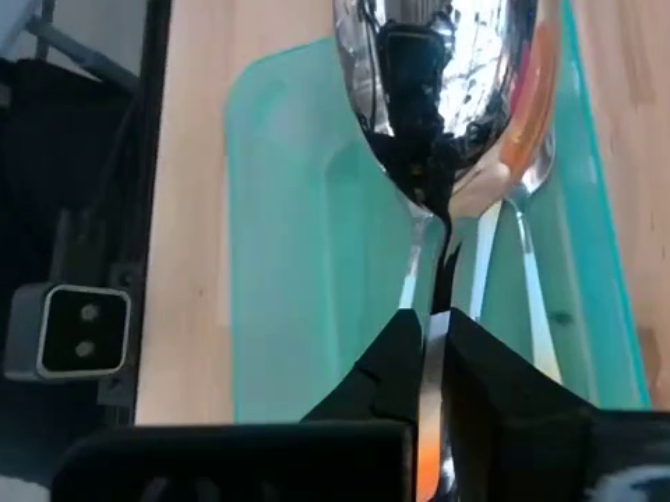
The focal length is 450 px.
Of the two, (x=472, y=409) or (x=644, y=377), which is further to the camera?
(x=644, y=377)

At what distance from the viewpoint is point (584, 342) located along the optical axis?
0.170 meters

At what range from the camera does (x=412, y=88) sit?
80mm

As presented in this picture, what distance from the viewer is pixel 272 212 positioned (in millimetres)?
245

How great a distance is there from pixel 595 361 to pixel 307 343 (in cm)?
12.8

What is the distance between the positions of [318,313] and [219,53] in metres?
0.172

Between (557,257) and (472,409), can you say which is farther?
(557,257)

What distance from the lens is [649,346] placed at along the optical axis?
16.0 centimetres

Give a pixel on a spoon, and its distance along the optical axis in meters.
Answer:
(434,84), 0.079 meters

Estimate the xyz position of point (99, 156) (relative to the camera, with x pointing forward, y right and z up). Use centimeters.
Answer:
(29.0, -14.1, 5.7)

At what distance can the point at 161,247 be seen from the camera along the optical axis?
0.276 meters

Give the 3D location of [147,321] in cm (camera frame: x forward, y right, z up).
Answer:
(27.1, -10.6, -4.0)

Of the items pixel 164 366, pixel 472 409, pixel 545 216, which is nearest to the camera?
pixel 472 409

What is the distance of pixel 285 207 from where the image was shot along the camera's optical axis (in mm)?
243

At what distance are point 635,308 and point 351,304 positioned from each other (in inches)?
4.77

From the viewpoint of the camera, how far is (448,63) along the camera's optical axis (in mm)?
78

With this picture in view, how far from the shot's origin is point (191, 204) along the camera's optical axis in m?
0.272

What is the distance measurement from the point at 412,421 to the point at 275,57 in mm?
249
